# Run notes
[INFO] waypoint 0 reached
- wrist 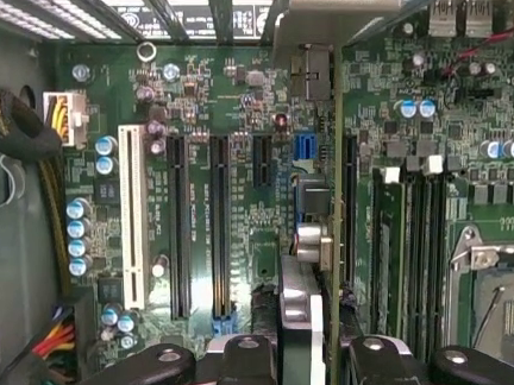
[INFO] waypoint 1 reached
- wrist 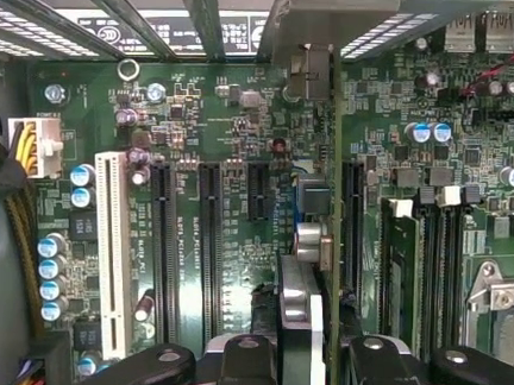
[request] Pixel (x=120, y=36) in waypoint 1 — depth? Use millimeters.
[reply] 197 millimetres
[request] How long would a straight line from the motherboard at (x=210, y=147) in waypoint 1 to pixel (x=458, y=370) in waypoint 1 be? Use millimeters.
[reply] 138 millimetres
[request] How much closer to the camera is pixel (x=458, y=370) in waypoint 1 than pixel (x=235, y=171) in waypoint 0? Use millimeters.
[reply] 138 millimetres
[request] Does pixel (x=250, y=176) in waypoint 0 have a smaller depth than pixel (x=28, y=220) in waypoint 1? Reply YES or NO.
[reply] NO
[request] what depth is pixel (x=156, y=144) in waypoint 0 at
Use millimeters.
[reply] 216 millimetres
